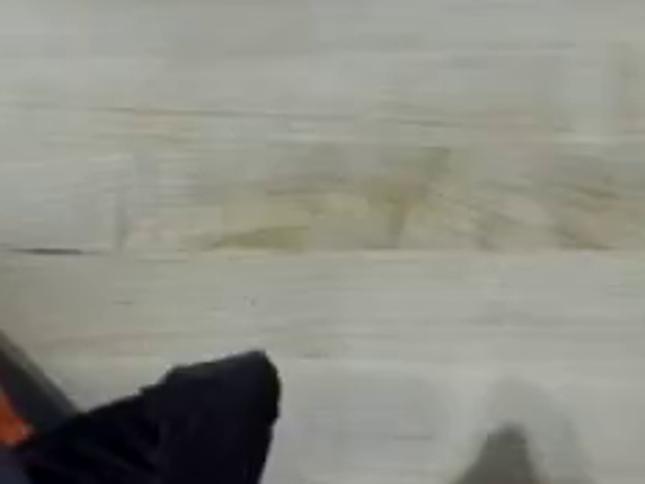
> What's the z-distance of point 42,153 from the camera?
approximately 475 mm
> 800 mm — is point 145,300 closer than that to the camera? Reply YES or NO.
YES
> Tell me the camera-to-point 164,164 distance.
approximately 458 mm
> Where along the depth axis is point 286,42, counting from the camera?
approximately 461 mm
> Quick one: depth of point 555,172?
approximately 409 mm
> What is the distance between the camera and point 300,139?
approximately 444 mm
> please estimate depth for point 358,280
approximately 417 mm
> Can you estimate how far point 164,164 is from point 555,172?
approximately 168 mm
